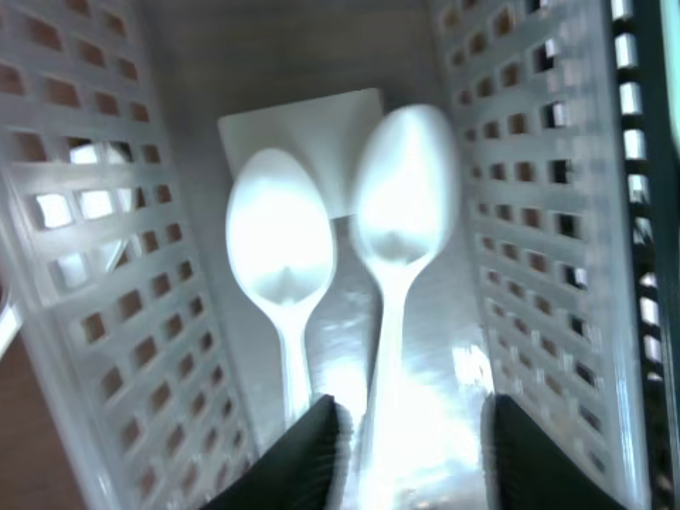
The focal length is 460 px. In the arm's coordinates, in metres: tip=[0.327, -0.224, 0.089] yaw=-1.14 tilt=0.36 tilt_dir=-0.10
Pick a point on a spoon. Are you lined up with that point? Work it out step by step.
Spoon: pixel (282, 252)
Spot straight below the gripper: (363, 304)
Error right in the picture: about -0.031 m
Error up in the picture: about 0.022 m
Picture right, in the arm's axes = (cos(yaw), sin(yaw)) = (cos(-1.14), sin(-1.14)) = (0.418, -0.909)
Picture up, in the arm's axes = (-sin(yaw), cos(yaw)) = (0.909, 0.418)
Move = error right * picture right + error up * picture up = -0.031 * (0.418, -0.909) + 0.022 * (0.909, 0.418) = (0.007, 0.037) m
New position = tip + move = (0.327, -0.224) + (0.007, 0.037) = (0.334, -0.187) m
Distance to move = sqrt(0.007^2 + 0.037^2) = 0.038 m
Lined up (within 0.02 m)? 0.038 >= 0.02, so no
